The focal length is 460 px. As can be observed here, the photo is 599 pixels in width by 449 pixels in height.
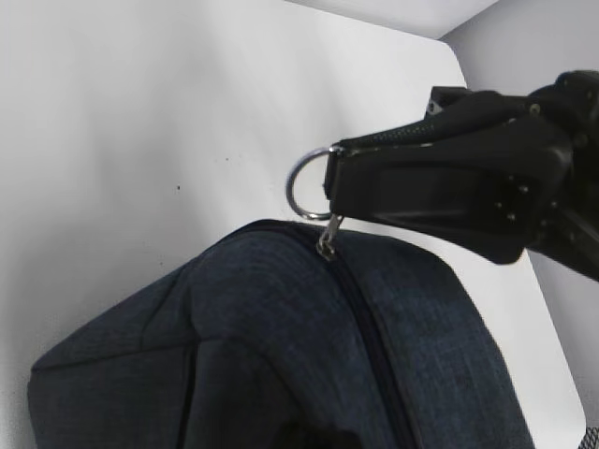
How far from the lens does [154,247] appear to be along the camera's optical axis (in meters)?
0.383

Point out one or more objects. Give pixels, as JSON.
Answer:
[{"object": "ring", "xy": [305, 184]}]

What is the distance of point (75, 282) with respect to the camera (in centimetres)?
33.6

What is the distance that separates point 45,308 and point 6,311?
0.024 metres

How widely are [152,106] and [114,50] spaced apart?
5.5 centimetres

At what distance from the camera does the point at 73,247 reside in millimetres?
342

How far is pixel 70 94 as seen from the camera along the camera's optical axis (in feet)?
1.218

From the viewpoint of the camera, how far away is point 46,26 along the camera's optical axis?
0.373 meters

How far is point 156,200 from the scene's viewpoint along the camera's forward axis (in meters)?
0.395

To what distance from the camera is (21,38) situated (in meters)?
0.358

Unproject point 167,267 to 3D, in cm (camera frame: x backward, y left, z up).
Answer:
(-38.6, 11.1, -4.9)

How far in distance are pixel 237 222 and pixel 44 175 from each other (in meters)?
0.167

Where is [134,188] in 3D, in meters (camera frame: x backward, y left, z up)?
(-0.385, 0.138, 0.017)

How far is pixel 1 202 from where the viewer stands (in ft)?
1.041

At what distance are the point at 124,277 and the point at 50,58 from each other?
7.22 inches
